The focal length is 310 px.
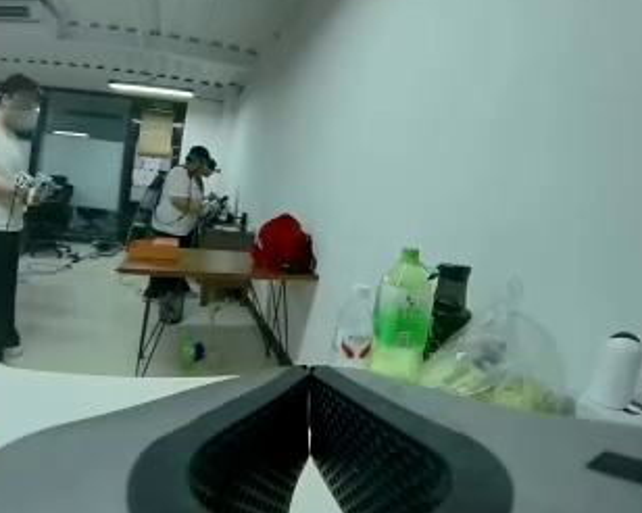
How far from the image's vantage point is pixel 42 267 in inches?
114.62

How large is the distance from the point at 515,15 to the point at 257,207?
8.374 ft

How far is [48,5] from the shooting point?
193.5 cm

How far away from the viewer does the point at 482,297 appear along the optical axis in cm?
78.0

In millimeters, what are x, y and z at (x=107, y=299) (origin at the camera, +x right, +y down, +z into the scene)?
(-1971, 441, 2592)

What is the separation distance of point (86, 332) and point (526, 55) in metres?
2.815

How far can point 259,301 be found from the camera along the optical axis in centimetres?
272.9

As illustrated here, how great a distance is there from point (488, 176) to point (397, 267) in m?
0.457

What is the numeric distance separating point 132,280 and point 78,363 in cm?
178.5

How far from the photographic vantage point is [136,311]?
250.8 cm

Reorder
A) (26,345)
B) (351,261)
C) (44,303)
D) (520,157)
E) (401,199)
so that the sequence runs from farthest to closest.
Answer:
1. (44,303)
2. (26,345)
3. (351,261)
4. (401,199)
5. (520,157)

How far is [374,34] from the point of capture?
49.16 inches

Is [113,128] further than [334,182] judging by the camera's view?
Yes

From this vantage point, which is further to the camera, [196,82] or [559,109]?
[196,82]

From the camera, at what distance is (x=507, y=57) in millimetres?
679

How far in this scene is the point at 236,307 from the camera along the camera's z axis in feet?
9.743

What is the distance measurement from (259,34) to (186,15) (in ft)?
2.663

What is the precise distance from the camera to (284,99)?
2393 mm

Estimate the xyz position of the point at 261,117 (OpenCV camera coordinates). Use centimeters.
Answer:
(-60.6, -142.0, 299.8)

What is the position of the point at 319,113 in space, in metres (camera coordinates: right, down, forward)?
(-0.001, -0.851, 1.761)

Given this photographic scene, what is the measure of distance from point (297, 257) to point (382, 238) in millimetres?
585

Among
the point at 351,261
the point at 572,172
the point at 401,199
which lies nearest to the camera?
the point at 572,172

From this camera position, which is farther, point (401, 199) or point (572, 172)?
point (401, 199)
